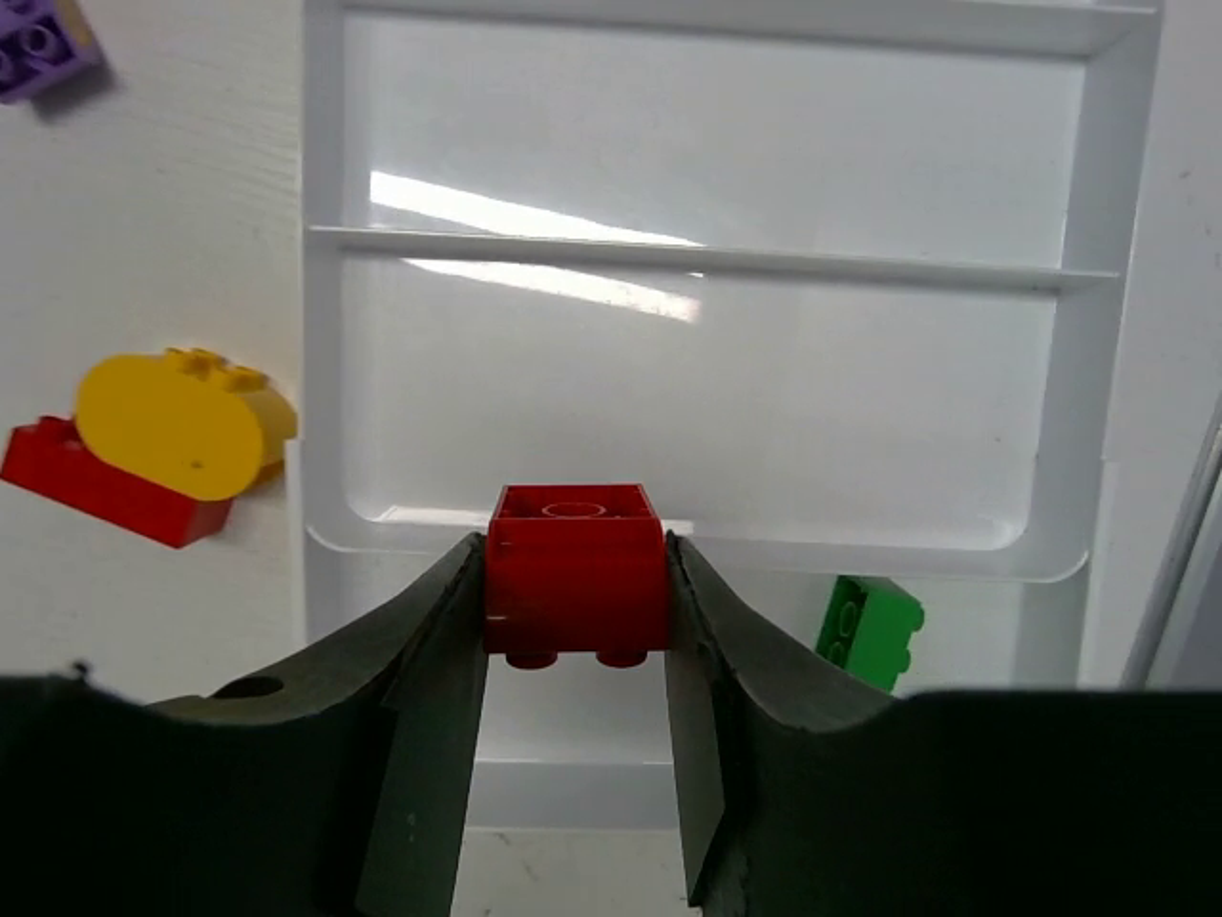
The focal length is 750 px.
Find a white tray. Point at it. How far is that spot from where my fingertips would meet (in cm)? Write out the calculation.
Where the fingertips would meet: pixel (579, 553), depth ≈ 14.9 cm
White tray: pixel (795, 285), depth ≈ 26.9 cm
Forward = object depth - fingertip depth = 26.9 - 14.9 = 12.0 cm
Right of the fingertips ≈ 7.2 cm
Down from the fingertips ≈ -8.3 cm
Total distance = √(forward² + right² + down²) = √(12.0² + 7.2² + (-8.3)²) = 16.3 cm
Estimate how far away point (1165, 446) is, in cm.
28.6
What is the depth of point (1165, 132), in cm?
26.7
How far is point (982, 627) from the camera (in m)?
0.292
